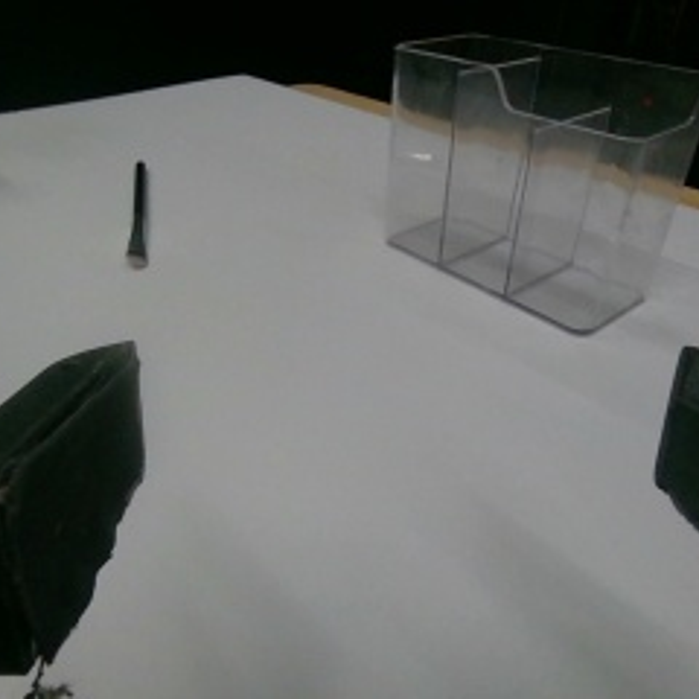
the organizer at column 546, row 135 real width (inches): 5.2
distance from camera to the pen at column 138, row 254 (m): 0.329
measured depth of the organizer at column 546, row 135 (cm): 25.0
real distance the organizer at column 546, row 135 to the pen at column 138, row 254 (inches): 8.1
